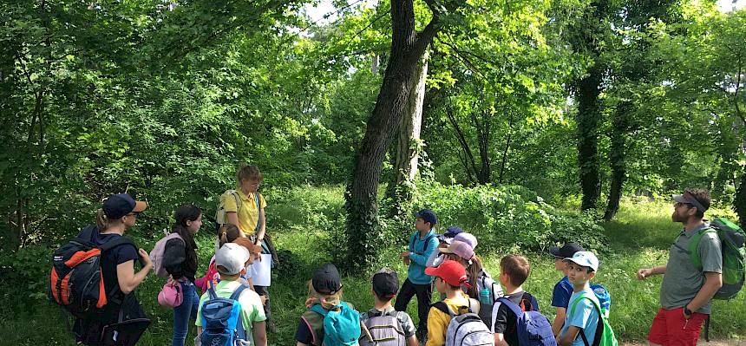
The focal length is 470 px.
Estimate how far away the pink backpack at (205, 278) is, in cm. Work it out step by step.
Edges: (214, 260), (195, 286)
Actual size ≈ 30.5 cm
Apparent size = sqrt((214 - 195)^2 + (286 - 260)^2) = 32 px
Depth = focal length * actual size / apparent size = 470 * 30.5 / 32 = 448.0 cm
